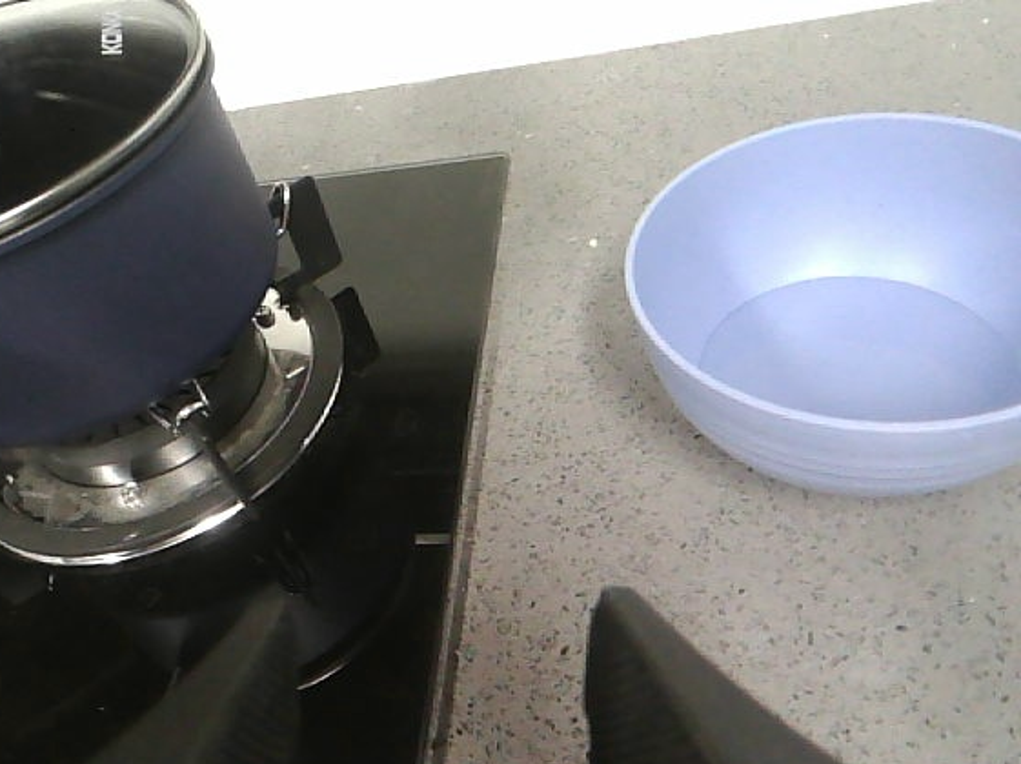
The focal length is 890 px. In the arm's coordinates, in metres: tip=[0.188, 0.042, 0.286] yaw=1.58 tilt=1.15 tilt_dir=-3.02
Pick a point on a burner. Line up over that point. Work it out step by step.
Burner: at (150, 482)
Spot straight below the gripper: below the image
Offset right in the image ~ -0.157 m
Offset up in the image ~ 0.180 m
Image right, in the arm's axes = (cos(yaw), sin(yaw)) = (cos(1.58), sin(1.58)) = (-0.009, 1.000)
Image up, in the arm's axes = (-sin(yaw), cos(yaw)) = (-1.000, -0.009)
Move = offset right * image right + offset up * image up = -0.157 * (-0.009, 1.000) + 0.180 * (-1.000, -0.009) = (-0.179, -0.159) m
Target = tip + move = (0.188, 0.042) + (-0.179, -0.159) = (0.009, -0.117) m
Length of the move = sqrt((-0.179)**2 + (-0.159)**2) = 0.239 m
Lined up already (within 0.02 m)? 0.239 >= 0.02, so no
